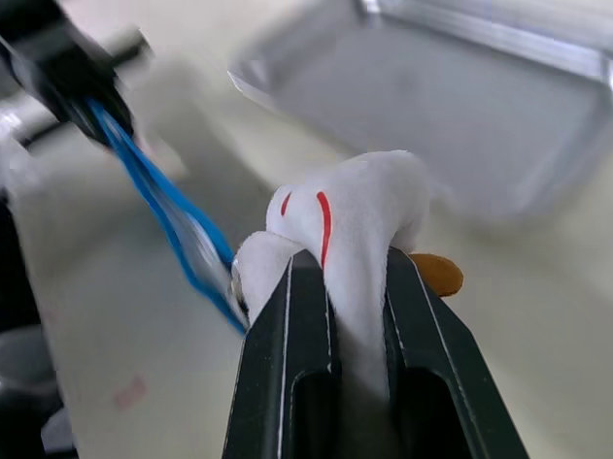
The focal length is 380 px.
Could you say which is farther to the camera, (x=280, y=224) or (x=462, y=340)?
(x=280, y=224)

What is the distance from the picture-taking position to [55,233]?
0.307 metres

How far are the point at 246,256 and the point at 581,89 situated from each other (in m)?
0.294

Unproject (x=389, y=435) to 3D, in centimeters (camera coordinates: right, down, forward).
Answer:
(1.3, 3.3, 6.1)

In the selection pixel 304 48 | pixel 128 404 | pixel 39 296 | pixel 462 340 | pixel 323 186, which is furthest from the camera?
pixel 304 48

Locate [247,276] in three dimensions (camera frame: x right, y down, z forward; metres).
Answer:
(-0.015, 0.012, 0.098)

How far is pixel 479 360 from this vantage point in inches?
2.31

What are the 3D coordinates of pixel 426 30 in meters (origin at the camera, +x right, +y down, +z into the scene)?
(0.111, -0.184, 0.348)

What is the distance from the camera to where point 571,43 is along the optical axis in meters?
0.296

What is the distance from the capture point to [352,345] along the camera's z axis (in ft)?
0.209

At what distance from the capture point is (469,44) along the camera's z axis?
323mm

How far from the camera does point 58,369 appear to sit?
0.779 feet

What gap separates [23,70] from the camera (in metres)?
0.255

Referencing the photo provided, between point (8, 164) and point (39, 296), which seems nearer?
point (39, 296)

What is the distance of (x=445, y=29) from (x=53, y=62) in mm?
314

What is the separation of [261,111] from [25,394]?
361mm

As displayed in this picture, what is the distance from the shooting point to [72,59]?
0.793ft

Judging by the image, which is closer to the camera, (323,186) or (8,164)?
(323,186)

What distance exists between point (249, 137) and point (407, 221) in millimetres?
250

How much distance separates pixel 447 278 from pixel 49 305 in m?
0.281

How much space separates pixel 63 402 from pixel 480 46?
0.403 metres

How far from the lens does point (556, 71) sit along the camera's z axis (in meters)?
0.286

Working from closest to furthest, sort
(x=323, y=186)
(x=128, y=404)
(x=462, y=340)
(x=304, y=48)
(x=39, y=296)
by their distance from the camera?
(x=462, y=340) → (x=323, y=186) → (x=128, y=404) → (x=39, y=296) → (x=304, y=48)
